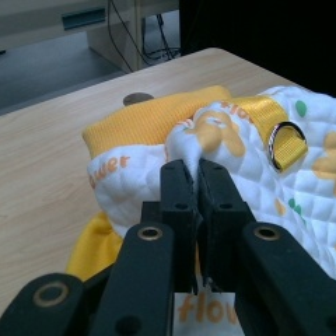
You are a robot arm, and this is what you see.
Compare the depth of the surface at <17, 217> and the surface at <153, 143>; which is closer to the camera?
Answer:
surface at <153, 143>
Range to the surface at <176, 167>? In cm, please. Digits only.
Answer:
9.7
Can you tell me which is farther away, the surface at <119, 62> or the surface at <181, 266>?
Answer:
surface at <119, 62>
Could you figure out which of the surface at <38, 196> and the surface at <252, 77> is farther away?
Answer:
surface at <252, 77>
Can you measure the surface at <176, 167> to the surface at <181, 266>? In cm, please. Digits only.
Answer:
3.2
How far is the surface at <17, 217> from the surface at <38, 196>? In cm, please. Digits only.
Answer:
3.1
